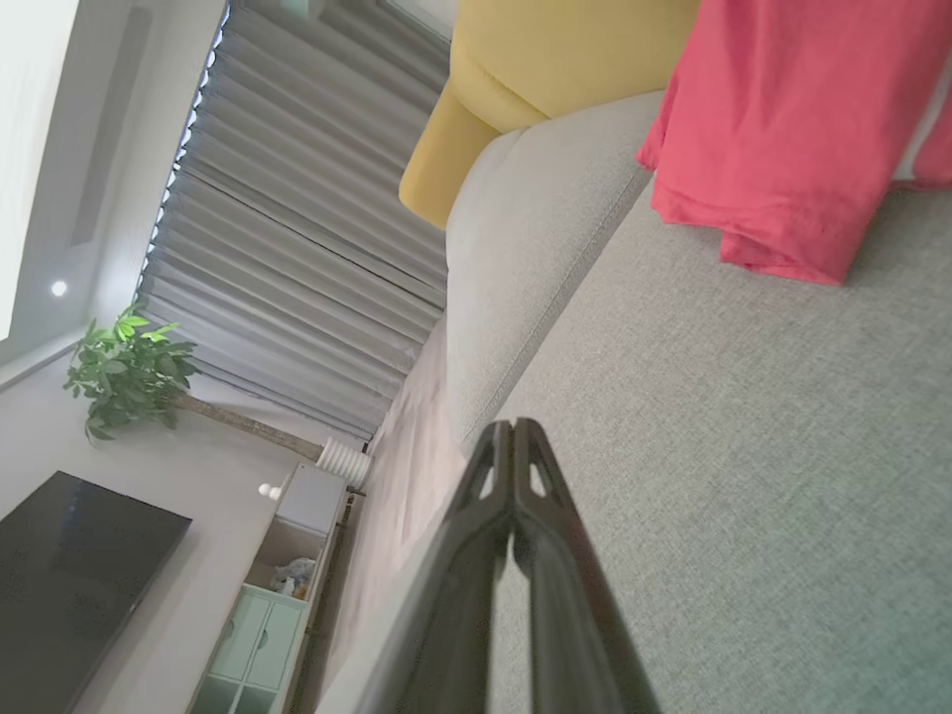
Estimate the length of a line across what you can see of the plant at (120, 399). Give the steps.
Physical size ≈ 71.9 cm
Edges: (104, 440), (148, 330)
Apparent size = √((148 − 104)² + (440 − 330)²) = 118 px
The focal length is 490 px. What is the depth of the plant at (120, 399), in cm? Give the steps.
Depth = focal length × physical size ÷ apparent size = 490 × 71.9 ÷ 118 = 298.6 cm
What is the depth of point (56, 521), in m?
2.25
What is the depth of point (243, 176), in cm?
323.4
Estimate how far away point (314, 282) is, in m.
3.59
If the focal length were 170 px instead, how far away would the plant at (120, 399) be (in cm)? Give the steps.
Depth = focal length × physical size ÷ apparent size = 170 × 71.9 ÷ 118 = 103.6 cm
